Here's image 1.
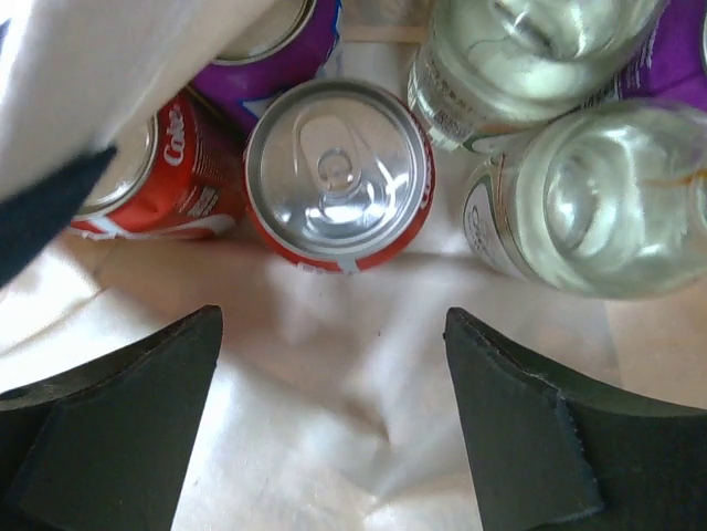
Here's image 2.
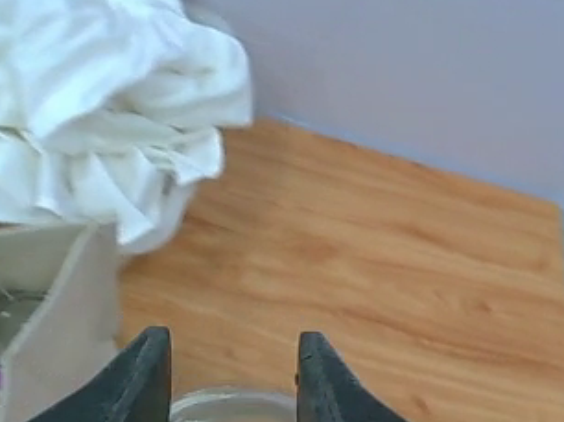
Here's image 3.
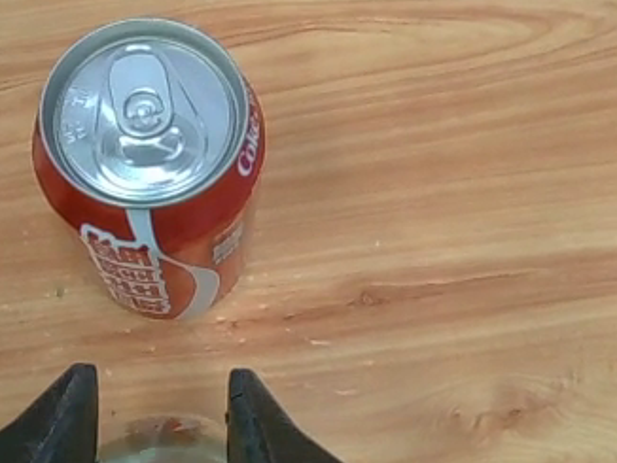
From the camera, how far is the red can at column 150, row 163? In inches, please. 7.3 in from the camera.
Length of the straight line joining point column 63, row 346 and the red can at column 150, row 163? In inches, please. I'd say 4.9 in.
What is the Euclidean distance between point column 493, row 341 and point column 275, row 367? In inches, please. That's roughly 3.4 in.
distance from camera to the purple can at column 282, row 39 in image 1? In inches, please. Roughly 5.1 in from the viewpoint.
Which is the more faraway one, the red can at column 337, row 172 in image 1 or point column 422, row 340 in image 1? It's point column 422, row 340 in image 1.
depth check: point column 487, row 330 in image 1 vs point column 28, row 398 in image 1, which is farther Point column 487, row 330 in image 1.
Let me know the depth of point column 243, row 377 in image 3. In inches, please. It's about 5.5 in away.
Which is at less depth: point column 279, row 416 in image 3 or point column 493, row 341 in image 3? Closer: point column 279, row 416 in image 3
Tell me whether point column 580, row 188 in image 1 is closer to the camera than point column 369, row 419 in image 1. yep
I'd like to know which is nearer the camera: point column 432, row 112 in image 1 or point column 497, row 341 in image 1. point column 497, row 341 in image 1
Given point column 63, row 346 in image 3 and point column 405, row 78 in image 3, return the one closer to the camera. Point column 63, row 346 in image 3 is the nearer one.
